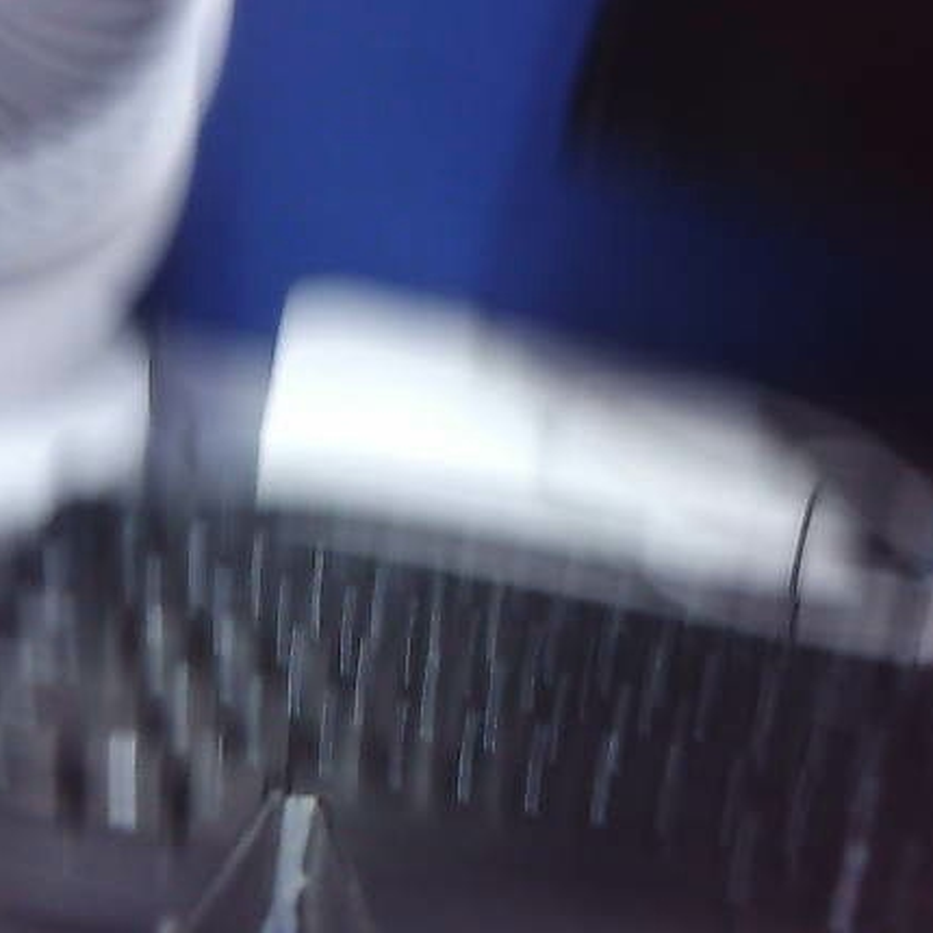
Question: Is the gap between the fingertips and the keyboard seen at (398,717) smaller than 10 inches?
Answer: yes

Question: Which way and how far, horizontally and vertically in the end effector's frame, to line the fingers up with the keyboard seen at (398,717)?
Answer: right by 0.4 inches, down by 5.0 inches

